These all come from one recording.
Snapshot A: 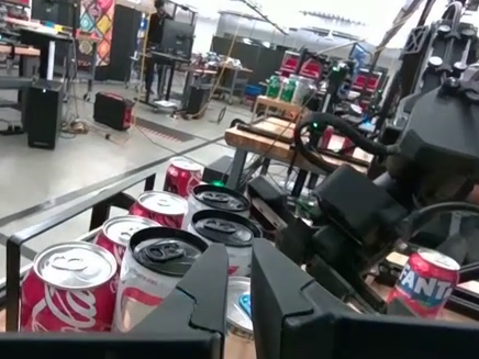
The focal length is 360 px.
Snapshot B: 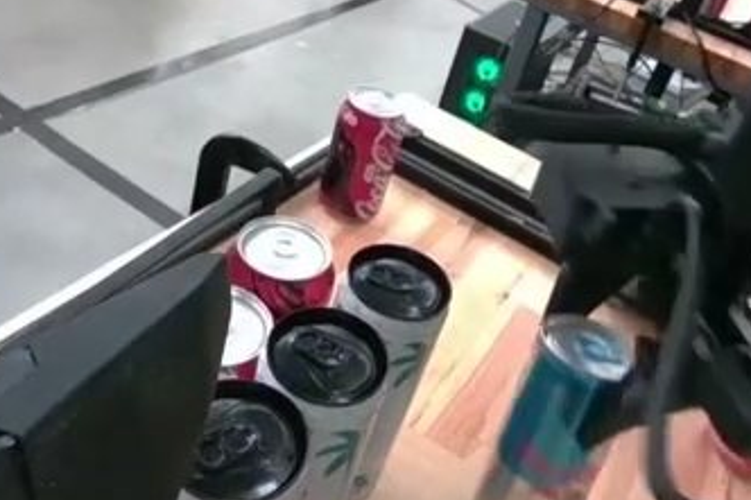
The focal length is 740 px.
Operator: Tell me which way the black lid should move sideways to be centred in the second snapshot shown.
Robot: right
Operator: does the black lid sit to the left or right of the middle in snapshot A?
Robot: left
